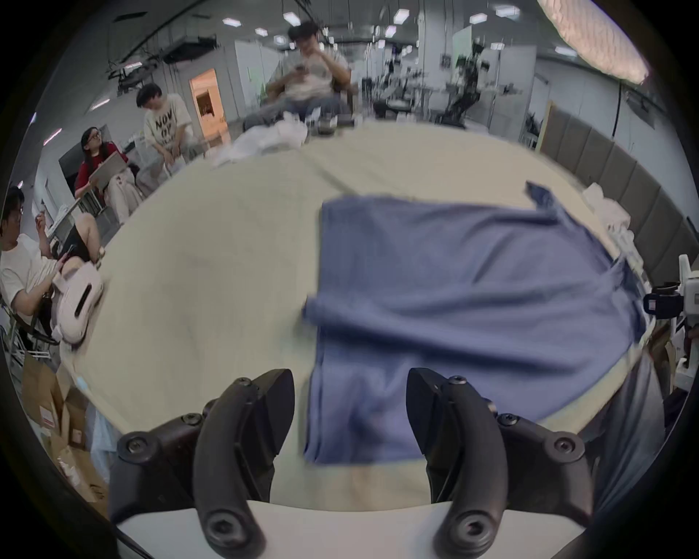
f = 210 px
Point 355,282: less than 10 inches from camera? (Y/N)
Y
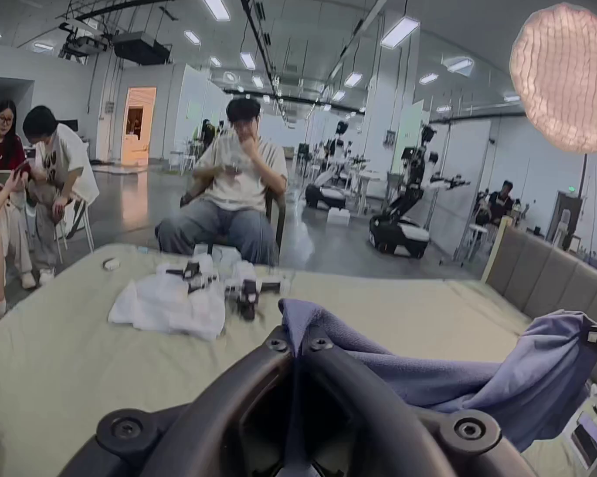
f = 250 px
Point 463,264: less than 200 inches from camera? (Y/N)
Y
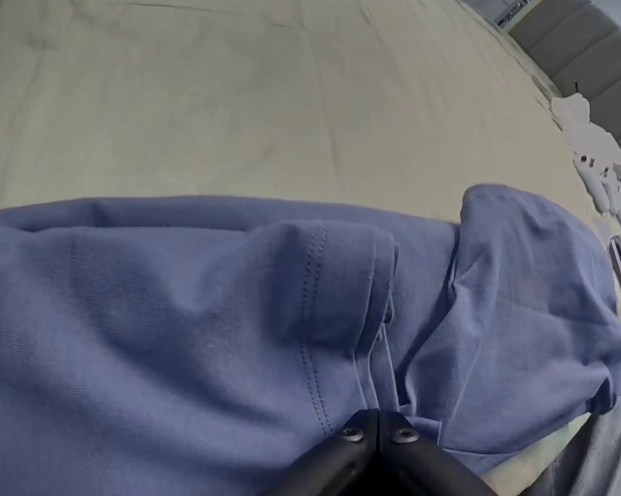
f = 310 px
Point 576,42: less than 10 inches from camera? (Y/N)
N
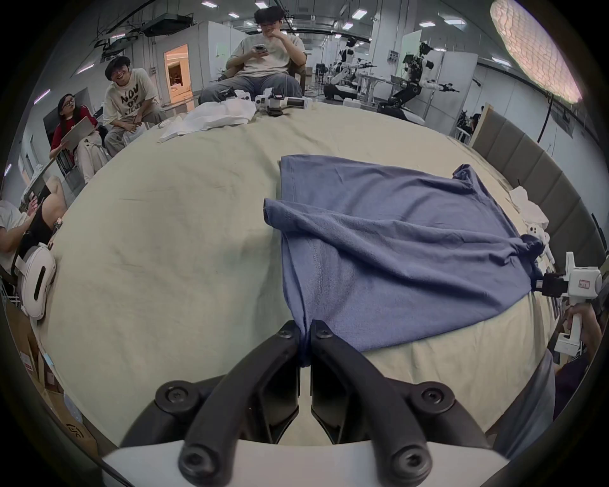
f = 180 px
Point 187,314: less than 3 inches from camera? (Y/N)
N
